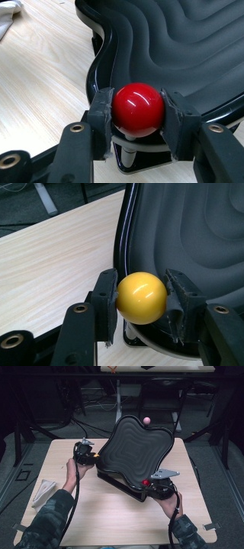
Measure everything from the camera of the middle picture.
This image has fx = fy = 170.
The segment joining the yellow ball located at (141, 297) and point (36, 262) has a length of 9.7 inches.
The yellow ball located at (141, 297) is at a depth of 3.5 inches.
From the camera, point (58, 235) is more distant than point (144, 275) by 8.3 inches.
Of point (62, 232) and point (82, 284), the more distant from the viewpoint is point (62, 232).
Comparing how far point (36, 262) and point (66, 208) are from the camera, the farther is point (66, 208).
